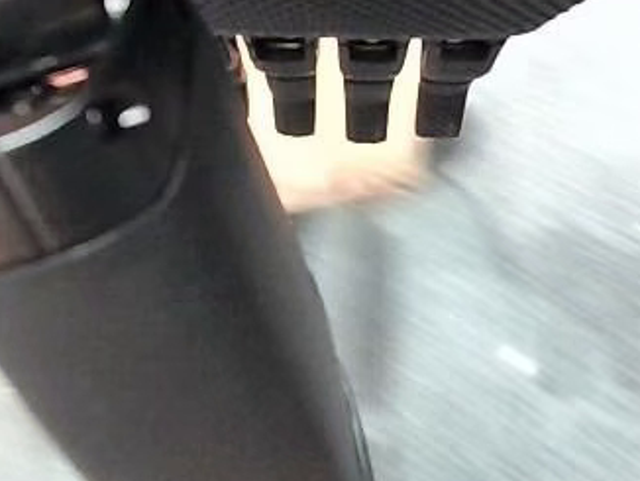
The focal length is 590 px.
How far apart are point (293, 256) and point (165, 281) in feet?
0.07

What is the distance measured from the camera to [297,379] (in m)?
0.09

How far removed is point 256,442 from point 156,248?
43mm

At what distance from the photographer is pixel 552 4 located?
72 mm

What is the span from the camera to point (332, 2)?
7.1 cm

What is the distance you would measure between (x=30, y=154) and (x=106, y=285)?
1.8 cm

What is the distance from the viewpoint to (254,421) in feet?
0.31

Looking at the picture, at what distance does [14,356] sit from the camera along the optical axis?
70mm

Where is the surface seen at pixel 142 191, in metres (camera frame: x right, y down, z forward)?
(-0.019, -0.005, 0.064)

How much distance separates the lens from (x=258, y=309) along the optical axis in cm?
8.1

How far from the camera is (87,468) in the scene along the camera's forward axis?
0.281 ft

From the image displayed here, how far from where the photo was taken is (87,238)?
2.51 inches

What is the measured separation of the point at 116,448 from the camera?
86 millimetres

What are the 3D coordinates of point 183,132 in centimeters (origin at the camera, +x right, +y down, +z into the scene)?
(-1.5, -1.2, 6.4)

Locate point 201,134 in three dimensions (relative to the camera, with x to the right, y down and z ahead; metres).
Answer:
(-0.013, -0.012, 0.066)
